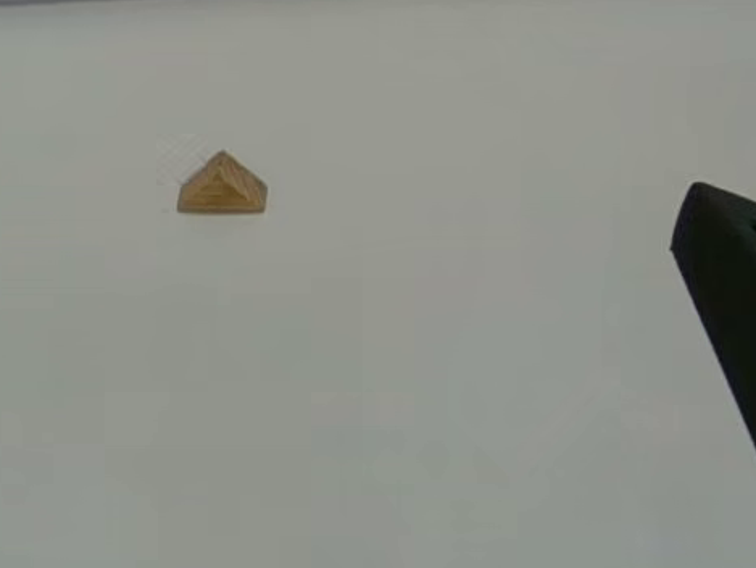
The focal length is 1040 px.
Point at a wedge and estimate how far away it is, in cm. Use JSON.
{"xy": [223, 186], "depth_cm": 56.3}
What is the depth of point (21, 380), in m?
0.482
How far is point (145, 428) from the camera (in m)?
0.457
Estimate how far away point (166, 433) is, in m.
0.455
